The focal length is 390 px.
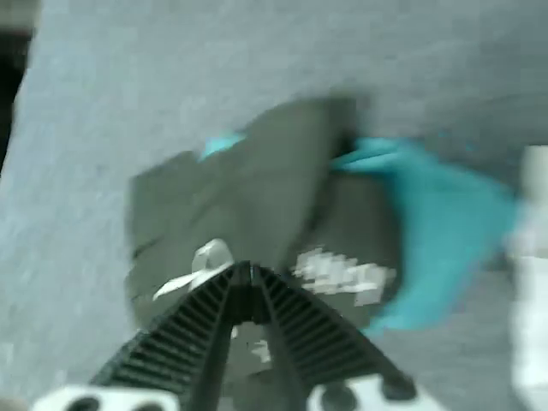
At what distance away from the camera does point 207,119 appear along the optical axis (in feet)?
0.99

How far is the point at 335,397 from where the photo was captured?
74 mm

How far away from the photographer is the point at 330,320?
0.330ft

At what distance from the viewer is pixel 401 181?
0.713 feet

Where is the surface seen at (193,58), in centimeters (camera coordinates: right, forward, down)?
(-6.3, 30.6, -11.7)

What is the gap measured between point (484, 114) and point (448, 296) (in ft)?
0.39

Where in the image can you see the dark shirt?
(232,198)

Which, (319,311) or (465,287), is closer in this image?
(319,311)

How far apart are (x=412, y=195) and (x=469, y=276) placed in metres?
0.08

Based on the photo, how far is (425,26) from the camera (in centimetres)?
26.1

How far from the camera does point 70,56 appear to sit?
1.107 ft

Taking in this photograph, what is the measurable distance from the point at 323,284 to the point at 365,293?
21 millimetres

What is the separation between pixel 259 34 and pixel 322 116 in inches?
4.41

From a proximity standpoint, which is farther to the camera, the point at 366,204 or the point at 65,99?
the point at 65,99

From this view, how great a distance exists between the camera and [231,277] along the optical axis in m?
0.12

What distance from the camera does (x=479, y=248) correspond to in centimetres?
21.6

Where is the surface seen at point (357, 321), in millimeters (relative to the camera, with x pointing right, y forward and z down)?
(43, 194, 58)
